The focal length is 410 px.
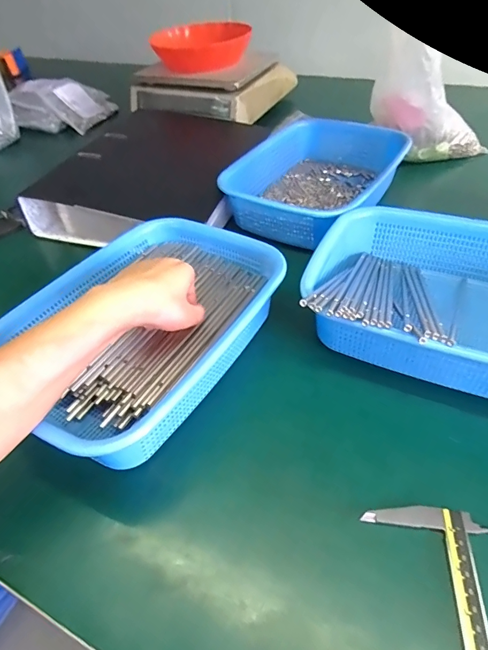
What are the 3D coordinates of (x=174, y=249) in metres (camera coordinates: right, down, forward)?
(-0.085, -0.092, 0.499)

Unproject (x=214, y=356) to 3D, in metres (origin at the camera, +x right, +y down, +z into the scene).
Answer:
(-0.025, 0.027, 0.344)

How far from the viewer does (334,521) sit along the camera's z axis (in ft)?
1.011

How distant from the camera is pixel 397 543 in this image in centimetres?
29.4

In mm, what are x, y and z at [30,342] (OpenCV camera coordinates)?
(-150, 12, 286)

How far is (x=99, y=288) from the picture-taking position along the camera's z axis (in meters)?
0.329

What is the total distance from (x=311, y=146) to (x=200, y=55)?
0.314 meters

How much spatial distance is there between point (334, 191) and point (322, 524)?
0.505 m

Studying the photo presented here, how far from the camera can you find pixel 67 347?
0.957 ft

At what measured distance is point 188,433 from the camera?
370 millimetres

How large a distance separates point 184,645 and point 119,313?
23.0 centimetres

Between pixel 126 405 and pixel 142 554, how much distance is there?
11.7 centimetres

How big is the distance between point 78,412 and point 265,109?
0.762 m

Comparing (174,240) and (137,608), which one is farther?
(174,240)

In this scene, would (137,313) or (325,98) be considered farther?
(325,98)

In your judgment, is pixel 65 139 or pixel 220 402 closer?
pixel 220 402

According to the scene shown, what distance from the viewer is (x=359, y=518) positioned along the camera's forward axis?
30.8cm

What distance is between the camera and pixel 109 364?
1.262ft

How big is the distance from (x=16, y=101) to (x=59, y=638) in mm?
1145

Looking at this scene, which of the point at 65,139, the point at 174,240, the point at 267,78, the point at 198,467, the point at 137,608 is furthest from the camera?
the point at 65,139

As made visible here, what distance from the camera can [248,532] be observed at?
1.017 ft

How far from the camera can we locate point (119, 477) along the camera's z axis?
342mm

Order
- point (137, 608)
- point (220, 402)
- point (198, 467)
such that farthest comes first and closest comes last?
point (220, 402) → point (198, 467) → point (137, 608)
